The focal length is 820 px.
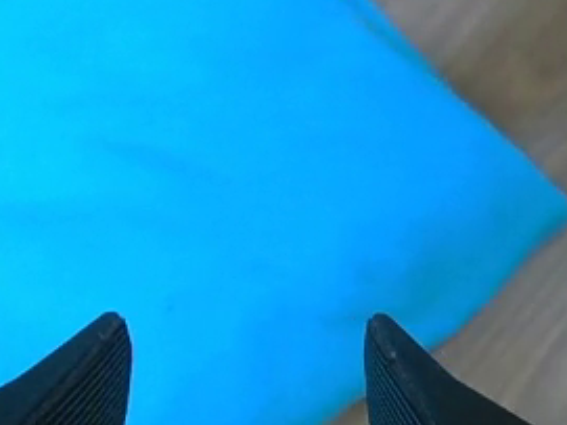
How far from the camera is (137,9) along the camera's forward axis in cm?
25.0

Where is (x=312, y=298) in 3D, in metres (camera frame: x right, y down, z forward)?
(0.008, 0.025, 0.236)

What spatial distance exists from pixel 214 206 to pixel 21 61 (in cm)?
7.5

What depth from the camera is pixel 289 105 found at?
0.797ft

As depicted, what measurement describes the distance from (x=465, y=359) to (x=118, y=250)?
10.8 centimetres

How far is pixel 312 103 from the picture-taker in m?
0.24

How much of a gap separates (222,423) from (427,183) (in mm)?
90

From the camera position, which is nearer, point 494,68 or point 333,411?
point 333,411

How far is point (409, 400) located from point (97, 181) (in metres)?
0.16

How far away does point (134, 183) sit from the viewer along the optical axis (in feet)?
0.80

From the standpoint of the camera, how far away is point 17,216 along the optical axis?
246 millimetres

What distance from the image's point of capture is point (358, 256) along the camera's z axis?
9.30 inches

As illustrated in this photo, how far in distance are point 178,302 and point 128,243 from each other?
0.075 feet

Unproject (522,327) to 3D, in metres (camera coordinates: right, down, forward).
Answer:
(0.071, 0.034, 0.242)

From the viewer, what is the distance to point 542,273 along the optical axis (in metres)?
0.24

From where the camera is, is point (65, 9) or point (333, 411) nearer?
point (333, 411)

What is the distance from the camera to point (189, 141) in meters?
0.24

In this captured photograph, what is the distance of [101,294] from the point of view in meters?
0.24

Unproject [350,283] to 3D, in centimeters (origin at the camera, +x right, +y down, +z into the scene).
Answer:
(1.9, 2.1, 23.6)

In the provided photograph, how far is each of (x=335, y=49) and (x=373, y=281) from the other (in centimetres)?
7.0
